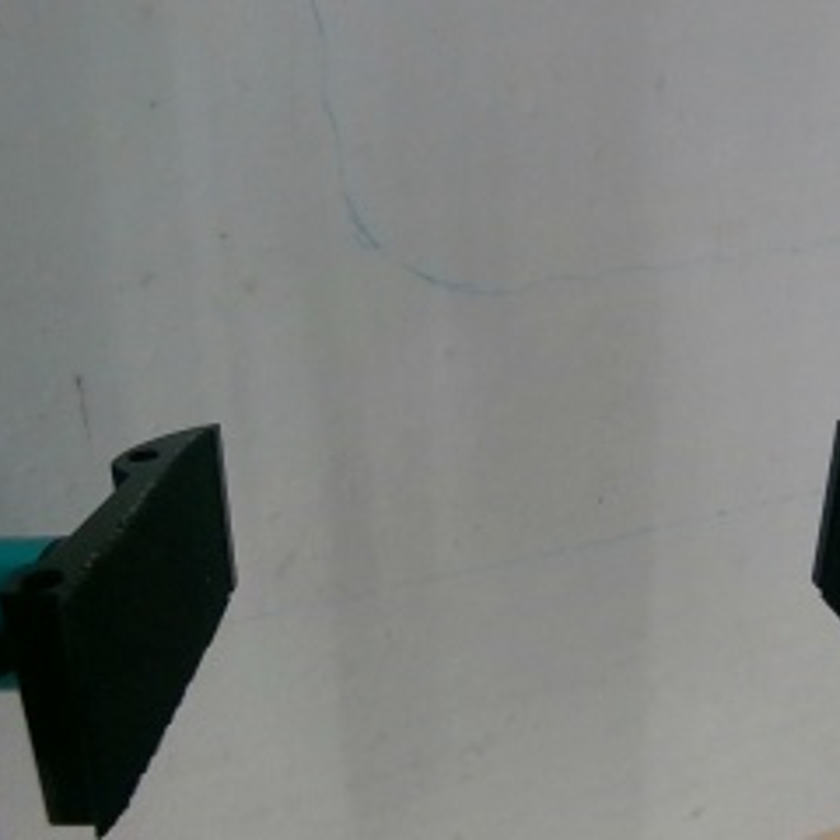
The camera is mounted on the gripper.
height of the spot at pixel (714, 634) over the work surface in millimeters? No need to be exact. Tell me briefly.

It's 0 millimeters up.

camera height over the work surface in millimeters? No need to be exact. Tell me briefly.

The camera is at 180 millimeters.

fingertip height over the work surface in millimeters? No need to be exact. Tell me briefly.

The tips are 78 millimeters up.

